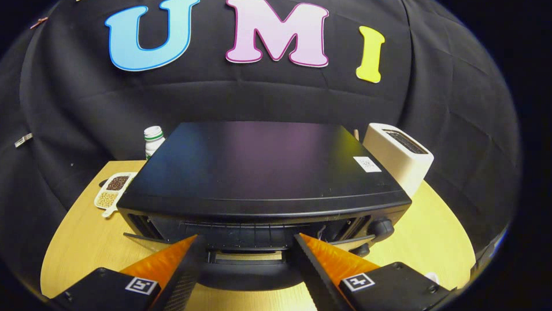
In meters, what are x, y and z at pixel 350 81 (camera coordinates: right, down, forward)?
(0.308, -0.339, 0.669)

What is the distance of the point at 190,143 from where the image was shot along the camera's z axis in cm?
23.7

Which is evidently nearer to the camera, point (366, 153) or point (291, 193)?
point (291, 193)

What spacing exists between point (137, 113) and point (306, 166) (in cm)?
62.8

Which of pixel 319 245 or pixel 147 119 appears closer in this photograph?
pixel 319 245

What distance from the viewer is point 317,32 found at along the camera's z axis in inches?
20.69

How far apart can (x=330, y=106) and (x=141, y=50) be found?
0.72 meters

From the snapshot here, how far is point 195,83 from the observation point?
529 millimetres

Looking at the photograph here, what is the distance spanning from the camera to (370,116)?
2.606 ft

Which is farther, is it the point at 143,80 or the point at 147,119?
the point at 147,119

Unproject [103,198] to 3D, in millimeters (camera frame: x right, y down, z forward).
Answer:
(-425, 120, 313)

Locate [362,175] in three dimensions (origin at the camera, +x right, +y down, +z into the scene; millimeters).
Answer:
(103, 25, 206)

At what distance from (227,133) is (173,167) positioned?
106 mm

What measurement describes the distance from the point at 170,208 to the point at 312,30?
2.326 ft

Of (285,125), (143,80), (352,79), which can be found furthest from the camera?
(352,79)

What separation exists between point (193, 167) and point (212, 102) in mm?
464

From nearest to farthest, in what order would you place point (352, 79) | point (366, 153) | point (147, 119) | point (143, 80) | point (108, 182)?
1. point (366, 153)
2. point (108, 182)
3. point (143, 80)
4. point (147, 119)
5. point (352, 79)

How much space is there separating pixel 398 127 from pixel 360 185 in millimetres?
966

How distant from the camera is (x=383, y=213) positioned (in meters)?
0.17

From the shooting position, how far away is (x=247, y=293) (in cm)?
20.8

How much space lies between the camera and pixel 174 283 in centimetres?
6.4

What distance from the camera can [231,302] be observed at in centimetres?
19.1

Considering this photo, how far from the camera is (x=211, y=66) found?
1.686 feet
